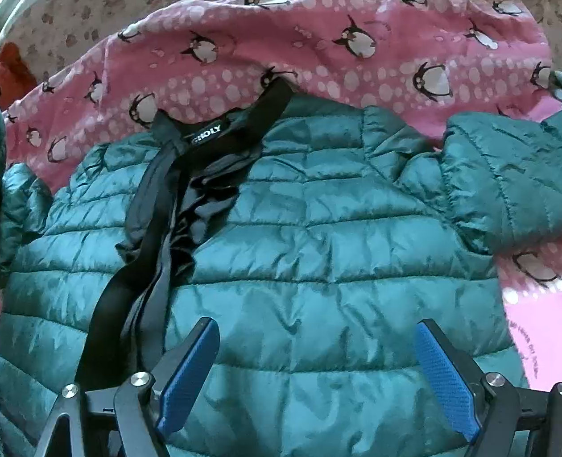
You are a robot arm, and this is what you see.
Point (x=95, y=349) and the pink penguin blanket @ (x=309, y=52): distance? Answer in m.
0.340 m

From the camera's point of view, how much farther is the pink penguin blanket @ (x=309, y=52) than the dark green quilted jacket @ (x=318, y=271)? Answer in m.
0.119 m

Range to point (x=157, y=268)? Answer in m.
0.169 m

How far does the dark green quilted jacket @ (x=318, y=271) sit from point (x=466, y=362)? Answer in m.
0.096 m

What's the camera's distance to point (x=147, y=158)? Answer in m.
0.290 m

